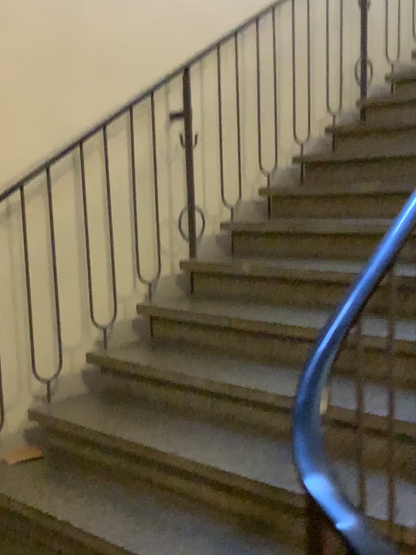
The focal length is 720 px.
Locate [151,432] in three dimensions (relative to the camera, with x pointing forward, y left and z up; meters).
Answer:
(2.48, 0.20, -0.54)

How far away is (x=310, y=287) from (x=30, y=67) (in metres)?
1.45

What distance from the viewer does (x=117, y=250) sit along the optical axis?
11.0ft

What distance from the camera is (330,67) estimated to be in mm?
4492

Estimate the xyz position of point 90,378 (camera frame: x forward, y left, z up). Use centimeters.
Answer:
(307, 51, -44)

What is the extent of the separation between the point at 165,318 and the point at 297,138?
5.54 feet

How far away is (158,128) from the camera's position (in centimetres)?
349

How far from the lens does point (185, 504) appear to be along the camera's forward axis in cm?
223

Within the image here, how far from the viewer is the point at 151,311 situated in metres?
3.25

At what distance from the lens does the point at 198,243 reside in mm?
3663

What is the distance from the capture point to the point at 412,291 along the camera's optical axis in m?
2.35

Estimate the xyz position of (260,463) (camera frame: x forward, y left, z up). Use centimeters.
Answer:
(217, -16, -56)

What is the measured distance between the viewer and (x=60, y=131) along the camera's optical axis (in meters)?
3.07

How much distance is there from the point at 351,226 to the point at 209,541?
5.25 feet

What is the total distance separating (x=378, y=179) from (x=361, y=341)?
141 centimetres

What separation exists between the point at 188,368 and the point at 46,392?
2.32 ft

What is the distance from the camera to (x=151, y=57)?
3.44m
